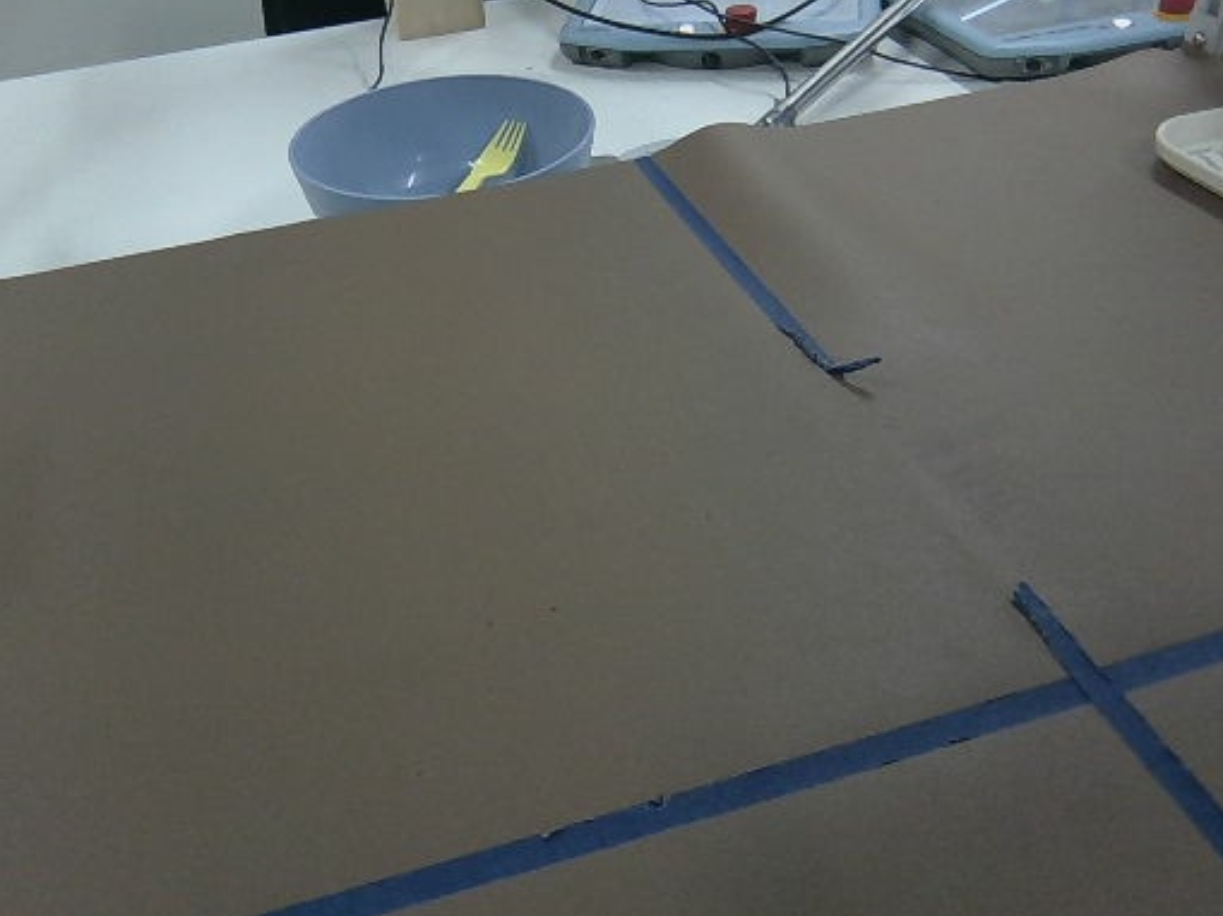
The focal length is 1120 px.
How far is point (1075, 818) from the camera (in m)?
0.293
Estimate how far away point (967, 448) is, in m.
0.414
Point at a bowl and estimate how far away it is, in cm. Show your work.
Position in the image: (395, 145)
Endpoints: (291, 165), (590, 107)
Span in the image = √((590 − 291)² + (165 − 107)²) = 305 px
True span ≈ 19.6 cm
Depth = focal length × true span / span in the image = 1120 × 19.6 / 305 = 72.0 cm
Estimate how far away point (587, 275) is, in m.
0.538
